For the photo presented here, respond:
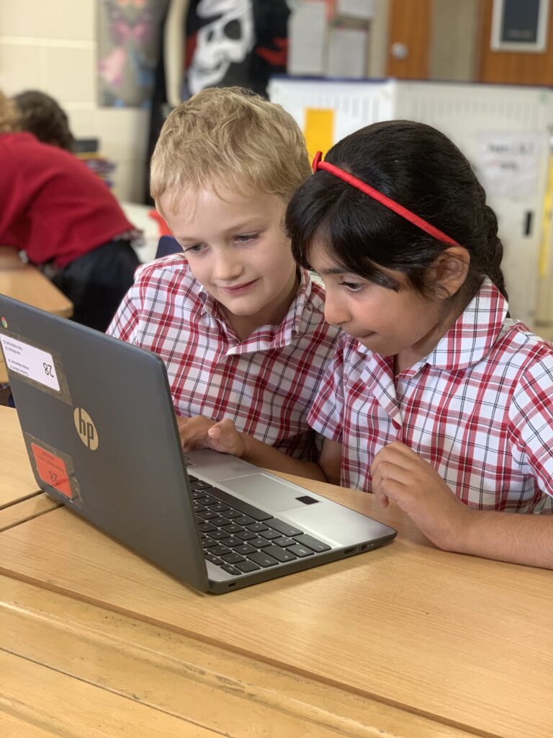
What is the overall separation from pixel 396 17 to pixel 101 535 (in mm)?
4328

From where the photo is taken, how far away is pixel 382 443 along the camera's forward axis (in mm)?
1220

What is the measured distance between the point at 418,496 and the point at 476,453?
0.21 metres

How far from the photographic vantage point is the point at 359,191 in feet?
3.38

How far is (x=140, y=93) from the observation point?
4352 mm

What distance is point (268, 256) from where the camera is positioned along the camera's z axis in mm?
1274

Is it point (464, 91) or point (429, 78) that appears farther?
point (429, 78)

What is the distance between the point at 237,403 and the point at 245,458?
201 millimetres

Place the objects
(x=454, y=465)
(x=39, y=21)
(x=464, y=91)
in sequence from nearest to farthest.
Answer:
(x=454, y=465)
(x=464, y=91)
(x=39, y=21)

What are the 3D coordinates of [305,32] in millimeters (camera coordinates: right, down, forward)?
(141, -1623, 4613)

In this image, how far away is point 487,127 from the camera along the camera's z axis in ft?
10.8

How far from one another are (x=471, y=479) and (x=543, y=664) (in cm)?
42

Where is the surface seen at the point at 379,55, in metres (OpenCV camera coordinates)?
(0.52, -1.60, 4.86)

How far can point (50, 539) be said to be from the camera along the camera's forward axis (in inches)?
36.3

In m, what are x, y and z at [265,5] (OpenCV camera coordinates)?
(-0.05, -1.63, 4.29)

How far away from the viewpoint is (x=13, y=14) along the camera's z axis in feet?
12.8

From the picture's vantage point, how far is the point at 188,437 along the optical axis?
1.17 m

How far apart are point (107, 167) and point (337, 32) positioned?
4.60 feet

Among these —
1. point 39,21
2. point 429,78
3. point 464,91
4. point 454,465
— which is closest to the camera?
point 454,465

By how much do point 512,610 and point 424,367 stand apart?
1.33ft

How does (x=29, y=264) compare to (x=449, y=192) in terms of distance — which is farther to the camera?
(x=29, y=264)

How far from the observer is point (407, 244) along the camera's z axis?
1.03 meters

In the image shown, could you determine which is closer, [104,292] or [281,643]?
[281,643]
